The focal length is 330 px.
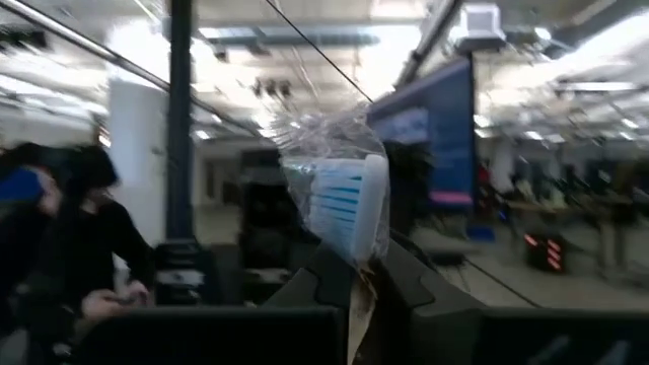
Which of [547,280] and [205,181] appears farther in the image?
[205,181]

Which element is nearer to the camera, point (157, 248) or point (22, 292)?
point (157, 248)

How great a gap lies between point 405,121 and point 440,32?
2.55 metres

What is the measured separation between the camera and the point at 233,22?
12.072 feet

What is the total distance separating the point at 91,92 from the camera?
414.5 cm

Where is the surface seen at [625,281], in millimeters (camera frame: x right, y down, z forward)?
(3626, 1178, 3936)

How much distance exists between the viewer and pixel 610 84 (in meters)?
4.31

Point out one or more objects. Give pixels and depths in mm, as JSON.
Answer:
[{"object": "wrapped blue-and-white toothbrush", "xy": [340, 207], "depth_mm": 82}]

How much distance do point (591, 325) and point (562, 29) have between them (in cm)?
504.3

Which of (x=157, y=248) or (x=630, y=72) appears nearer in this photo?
(x=157, y=248)

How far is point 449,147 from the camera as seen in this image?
0.91m

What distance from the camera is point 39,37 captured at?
11.172ft

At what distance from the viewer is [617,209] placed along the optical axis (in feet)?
14.04

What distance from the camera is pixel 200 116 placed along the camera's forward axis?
15.435 feet

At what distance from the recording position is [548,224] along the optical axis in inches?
191.54

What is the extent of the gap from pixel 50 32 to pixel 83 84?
32.01 inches

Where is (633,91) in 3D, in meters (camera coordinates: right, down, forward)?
(4.008, -1.190, 4.239)

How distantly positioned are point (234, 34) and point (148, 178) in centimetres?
192.0
